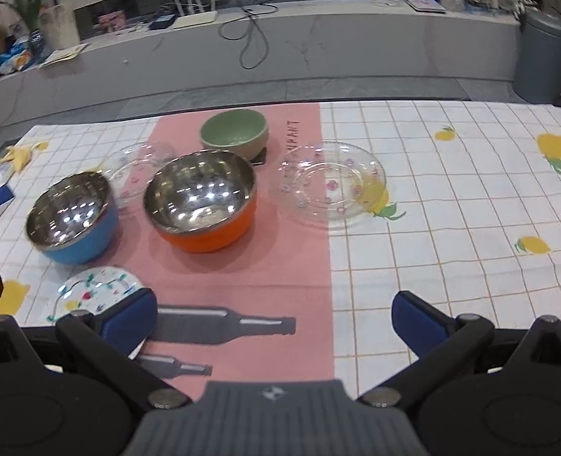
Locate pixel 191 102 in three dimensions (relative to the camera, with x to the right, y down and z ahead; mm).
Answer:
(-392, -550, 1513)

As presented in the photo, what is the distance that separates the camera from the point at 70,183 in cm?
42.7

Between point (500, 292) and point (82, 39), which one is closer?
point (500, 292)

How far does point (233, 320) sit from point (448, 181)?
33.1 centimetres

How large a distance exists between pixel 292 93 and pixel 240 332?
4.282 ft

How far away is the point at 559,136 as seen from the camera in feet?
1.645

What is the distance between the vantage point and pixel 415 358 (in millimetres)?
309

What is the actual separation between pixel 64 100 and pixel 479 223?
1983 millimetres

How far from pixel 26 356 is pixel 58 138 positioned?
762 mm

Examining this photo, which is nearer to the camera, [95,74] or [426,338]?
[426,338]

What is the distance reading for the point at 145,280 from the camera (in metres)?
0.399

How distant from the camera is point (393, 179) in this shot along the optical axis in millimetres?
468

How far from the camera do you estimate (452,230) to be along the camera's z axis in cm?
40.3

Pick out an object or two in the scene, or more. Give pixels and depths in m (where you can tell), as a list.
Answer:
- blue bowl (72, 218): 0.423 m
- orange bowl (203, 204): 0.425 m
- checked cloth (476, 218): 0.408 m
- green bowl (235, 133)
- white fruit-print plate (96, 287): 0.389 m

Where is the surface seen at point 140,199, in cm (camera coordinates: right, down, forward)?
(-19.8, -3.9, 49.2)

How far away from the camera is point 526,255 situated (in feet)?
1.187

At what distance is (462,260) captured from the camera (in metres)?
0.373

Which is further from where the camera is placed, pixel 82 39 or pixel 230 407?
pixel 82 39
